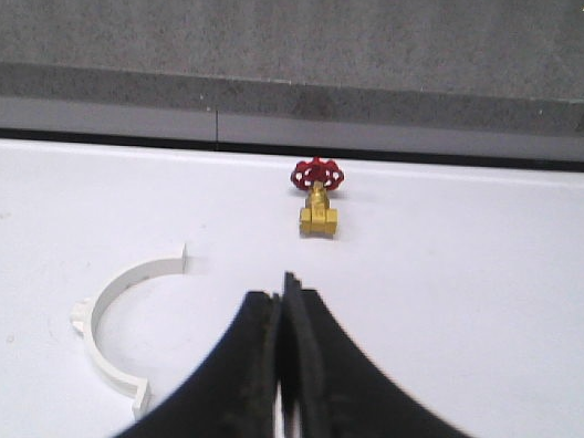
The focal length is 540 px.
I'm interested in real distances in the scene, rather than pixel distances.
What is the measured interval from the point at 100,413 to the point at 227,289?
0.445 ft

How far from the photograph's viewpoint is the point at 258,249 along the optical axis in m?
0.496

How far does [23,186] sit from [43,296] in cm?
14.5

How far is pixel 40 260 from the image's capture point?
0.465 meters

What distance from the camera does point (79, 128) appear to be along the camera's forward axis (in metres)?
0.586

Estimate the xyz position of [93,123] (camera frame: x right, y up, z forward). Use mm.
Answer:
(-215, 103, 581)

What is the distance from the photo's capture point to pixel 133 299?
446 mm

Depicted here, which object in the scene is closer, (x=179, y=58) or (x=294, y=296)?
(x=294, y=296)

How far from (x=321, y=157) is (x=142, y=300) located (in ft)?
0.871

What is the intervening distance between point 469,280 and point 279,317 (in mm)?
409

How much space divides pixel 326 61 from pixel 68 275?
0.313 m

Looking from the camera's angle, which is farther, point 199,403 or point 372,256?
point 372,256

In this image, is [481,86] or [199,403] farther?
[481,86]

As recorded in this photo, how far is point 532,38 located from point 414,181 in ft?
0.587

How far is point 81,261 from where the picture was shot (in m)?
0.469

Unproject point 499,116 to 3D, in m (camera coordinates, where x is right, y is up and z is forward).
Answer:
(0.217, 0.108, 0.574)

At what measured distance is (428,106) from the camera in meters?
0.563

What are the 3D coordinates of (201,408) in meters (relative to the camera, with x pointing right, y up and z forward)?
(-0.012, -0.025, 0.073)

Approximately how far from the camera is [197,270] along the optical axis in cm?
47.2

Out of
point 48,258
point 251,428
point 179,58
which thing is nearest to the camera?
point 251,428

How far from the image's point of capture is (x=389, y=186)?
57.4 cm

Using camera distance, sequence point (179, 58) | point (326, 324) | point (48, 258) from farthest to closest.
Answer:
point (179, 58) → point (48, 258) → point (326, 324)

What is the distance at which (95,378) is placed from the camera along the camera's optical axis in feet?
1.287
